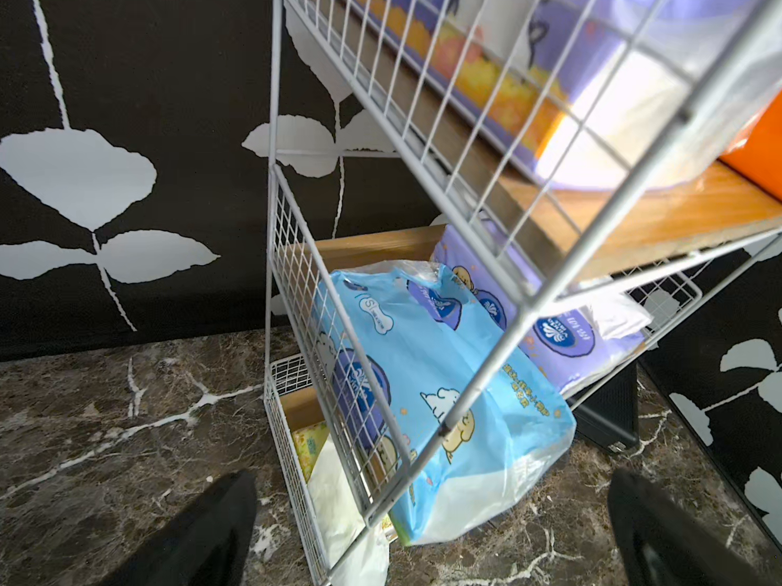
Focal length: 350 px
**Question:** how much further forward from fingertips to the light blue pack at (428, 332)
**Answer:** around 10.2 centimeters

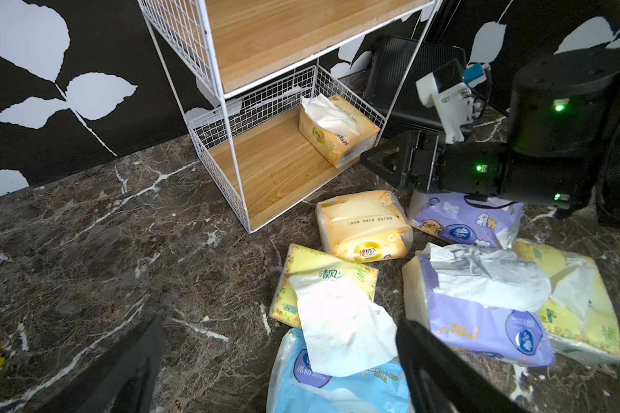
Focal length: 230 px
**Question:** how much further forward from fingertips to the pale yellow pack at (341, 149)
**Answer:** around 33.6 centimeters

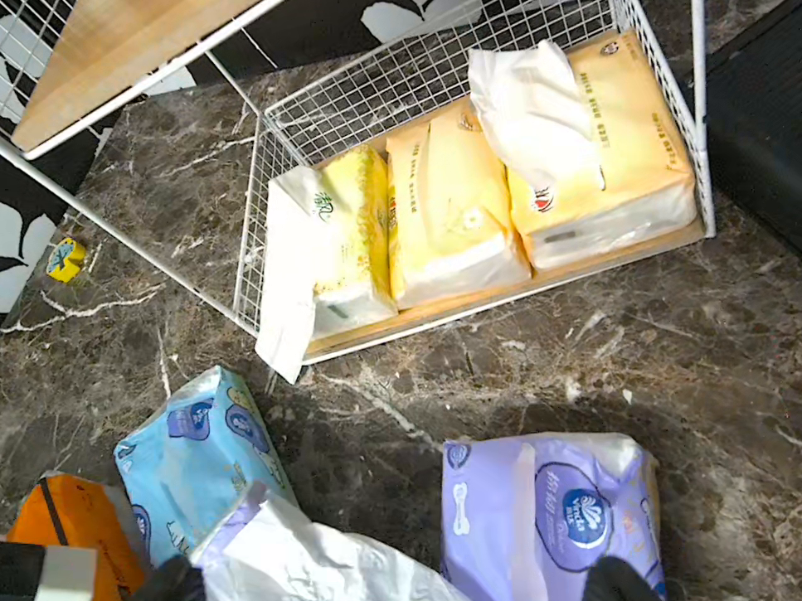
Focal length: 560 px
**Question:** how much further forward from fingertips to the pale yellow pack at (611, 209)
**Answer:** around 22.9 centimeters

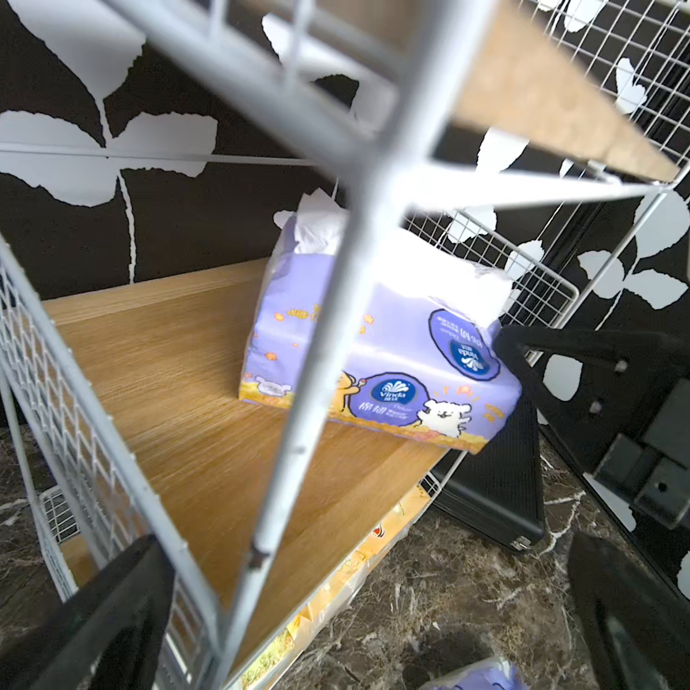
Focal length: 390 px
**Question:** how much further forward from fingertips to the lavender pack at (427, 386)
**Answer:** around 10.4 centimeters

